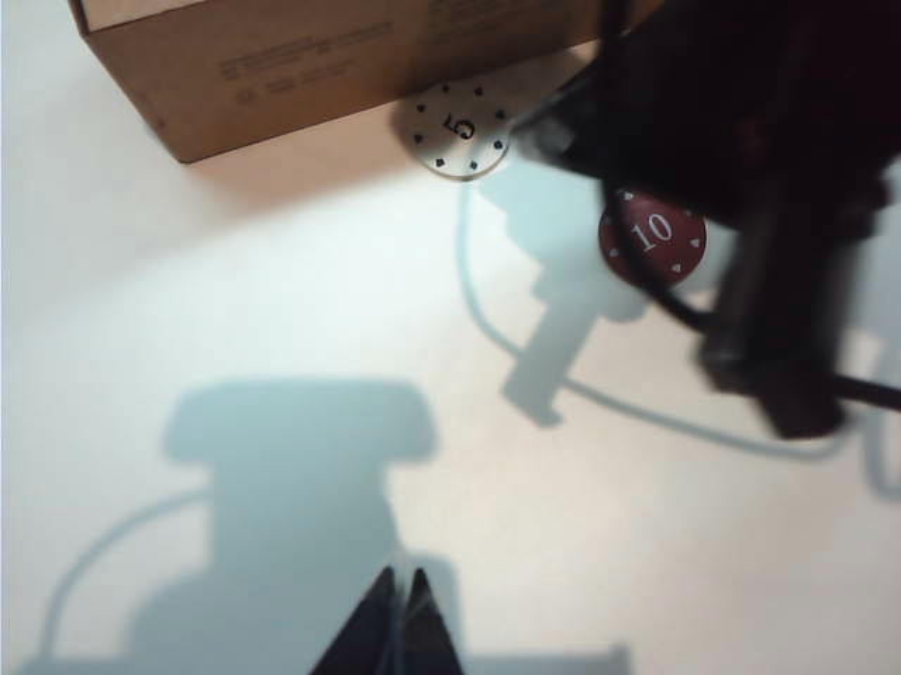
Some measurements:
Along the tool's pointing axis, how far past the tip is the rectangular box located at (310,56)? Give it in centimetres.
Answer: Approximately 16.2 cm.
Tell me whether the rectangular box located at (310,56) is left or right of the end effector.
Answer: Should be left.
